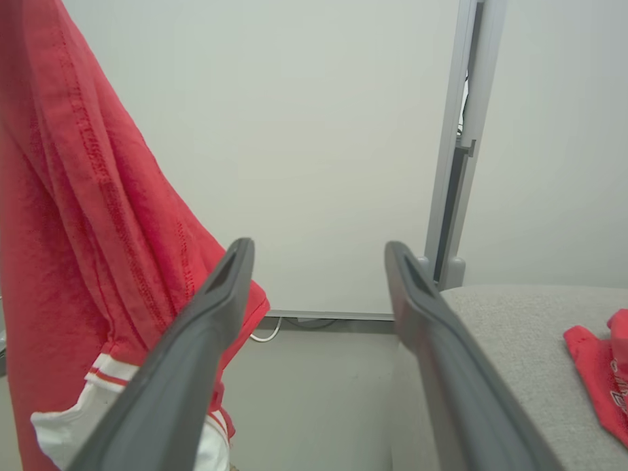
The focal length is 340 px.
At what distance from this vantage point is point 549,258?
719 mm

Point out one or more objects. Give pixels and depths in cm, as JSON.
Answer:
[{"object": "seat", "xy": [516, 323], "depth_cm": 36.2}, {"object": "hanging garment", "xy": [74, 228], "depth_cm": 16.0}]

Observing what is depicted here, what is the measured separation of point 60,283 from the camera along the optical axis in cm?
17.6

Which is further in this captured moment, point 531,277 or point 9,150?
point 531,277

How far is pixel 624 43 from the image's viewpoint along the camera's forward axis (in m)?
0.535

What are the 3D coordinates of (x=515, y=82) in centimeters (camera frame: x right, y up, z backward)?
(36.6, 27.8, -58.2)

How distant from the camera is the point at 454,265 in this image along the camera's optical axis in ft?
2.432

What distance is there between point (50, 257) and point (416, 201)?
636mm

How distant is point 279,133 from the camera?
659 millimetres

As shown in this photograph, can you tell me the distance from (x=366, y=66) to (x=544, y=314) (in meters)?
0.490

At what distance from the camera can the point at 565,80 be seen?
570 millimetres

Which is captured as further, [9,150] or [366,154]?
[366,154]

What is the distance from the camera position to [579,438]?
235mm

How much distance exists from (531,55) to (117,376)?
736 millimetres

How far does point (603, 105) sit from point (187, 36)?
0.778 m

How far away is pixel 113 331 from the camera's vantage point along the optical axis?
0.185 metres

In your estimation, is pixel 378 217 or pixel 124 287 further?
pixel 378 217

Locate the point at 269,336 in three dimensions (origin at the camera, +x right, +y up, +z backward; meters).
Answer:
(-0.115, -0.260, -0.864)
